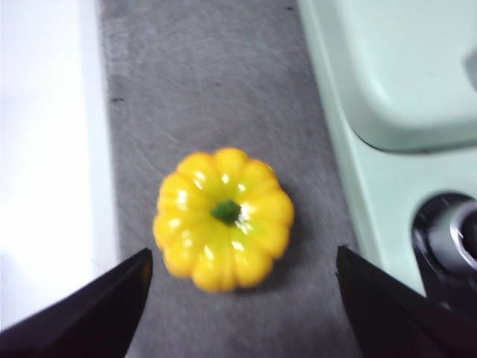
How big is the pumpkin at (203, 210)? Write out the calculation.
Physical span ≈ 7.5 cm
Edges: (160, 188), (284, 251)
Span in the image = sqrt((284 - 160)^2 + (251 - 188)^2) = 139 px
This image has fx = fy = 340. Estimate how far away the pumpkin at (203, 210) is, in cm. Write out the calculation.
Distance from the camera = focal length * physical span / span in the image = 340 * 7.5 / 139 = 18.3 cm
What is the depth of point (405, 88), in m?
0.164
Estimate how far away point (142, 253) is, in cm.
11.5
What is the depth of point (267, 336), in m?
0.211
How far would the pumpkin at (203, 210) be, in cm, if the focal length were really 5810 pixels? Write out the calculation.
Distance from the camera = focal length * physical span / span in the image = 5810 * 7.5 / 139 = 313.5 cm
